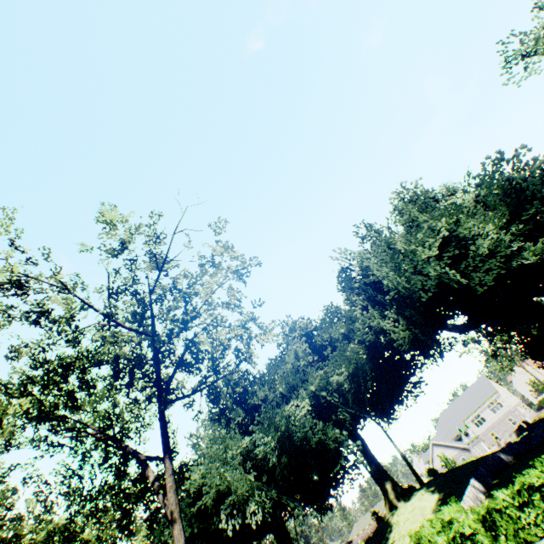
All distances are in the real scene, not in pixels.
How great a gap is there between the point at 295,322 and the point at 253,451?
2289 cm

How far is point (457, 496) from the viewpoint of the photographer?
2786 centimetres

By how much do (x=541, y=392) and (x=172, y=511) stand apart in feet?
332

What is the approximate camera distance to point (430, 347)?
2427 cm

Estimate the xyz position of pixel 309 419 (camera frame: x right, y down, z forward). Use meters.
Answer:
(3.81, 14.86, 27.41)

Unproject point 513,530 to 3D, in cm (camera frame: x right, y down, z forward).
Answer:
(1221, 1307, 1373)

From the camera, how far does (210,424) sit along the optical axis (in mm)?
38312

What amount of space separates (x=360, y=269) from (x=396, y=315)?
6.30 metres

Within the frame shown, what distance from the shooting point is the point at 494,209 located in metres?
22.8

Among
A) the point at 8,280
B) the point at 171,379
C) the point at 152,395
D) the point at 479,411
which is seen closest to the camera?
the point at 8,280

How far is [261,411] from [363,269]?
23393 millimetres

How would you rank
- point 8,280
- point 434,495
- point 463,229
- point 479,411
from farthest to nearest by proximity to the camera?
point 479,411, point 434,495, point 463,229, point 8,280

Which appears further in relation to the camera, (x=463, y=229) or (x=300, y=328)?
(x=300, y=328)

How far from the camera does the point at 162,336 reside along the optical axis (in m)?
13.9

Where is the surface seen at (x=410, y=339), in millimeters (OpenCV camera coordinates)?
(12592, 6160, 24797)

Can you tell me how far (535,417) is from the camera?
180 feet

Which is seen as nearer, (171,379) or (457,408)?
(171,379)

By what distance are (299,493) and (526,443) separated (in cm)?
2533

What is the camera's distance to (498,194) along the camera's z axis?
72.1 ft

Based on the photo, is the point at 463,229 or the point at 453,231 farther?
the point at 463,229

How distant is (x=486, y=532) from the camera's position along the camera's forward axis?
13977 mm

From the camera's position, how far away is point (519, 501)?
42.9 feet

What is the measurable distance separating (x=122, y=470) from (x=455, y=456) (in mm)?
66315
